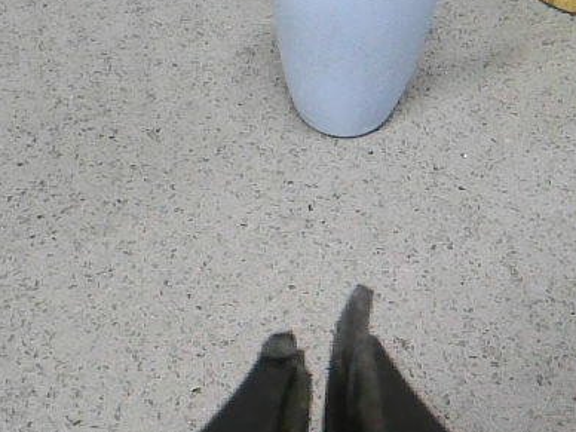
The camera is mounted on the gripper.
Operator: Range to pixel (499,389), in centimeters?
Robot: Roughly 30.1 cm.
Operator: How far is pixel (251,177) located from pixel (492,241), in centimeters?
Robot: It's about 12.1 cm.
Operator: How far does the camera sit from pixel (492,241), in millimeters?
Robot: 343 mm from the camera.
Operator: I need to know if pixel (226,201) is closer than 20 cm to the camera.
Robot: No
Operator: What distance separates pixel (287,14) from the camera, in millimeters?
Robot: 316 mm or so.
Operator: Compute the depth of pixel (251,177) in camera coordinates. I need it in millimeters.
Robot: About 364 mm.
